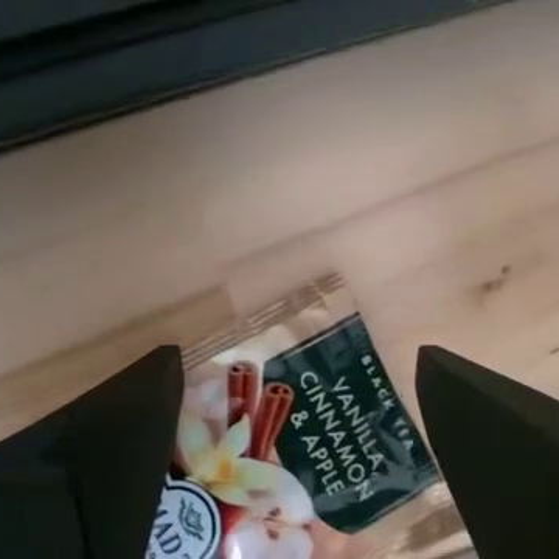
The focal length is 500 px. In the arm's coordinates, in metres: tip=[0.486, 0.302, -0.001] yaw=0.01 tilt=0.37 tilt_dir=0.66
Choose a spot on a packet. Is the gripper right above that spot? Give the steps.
Packet: at (302, 460)
Where the gripper would land: (302, 371)
Error right in the picture: about 0.000 m
Error up in the picture: about -0.020 m
Picture right, in the arm's axes = (cos(yaw), sin(yaw)) = (cos(0.01), sin(0.01)) = (1.000, 0.010)
Picture up, in the arm's axes = (-sin(yaw), cos(yaw)) = (-0.010, 1.000)
Move = error right * picture right + error up * picture up = 0.000 * (1.000, 0.010) + (-0.020) * (-0.010, 1.000) = (0.000, -0.020) m
New position = tip + move = (0.486, 0.302) + (0.000, -0.020) = (0.486, 0.282) m
Length of the move = sqrt(0.000^2 + (-0.020)^2) = 0.02000 m
Lined up (within 0.02 m)? 0.02000 >= 0.02, so no
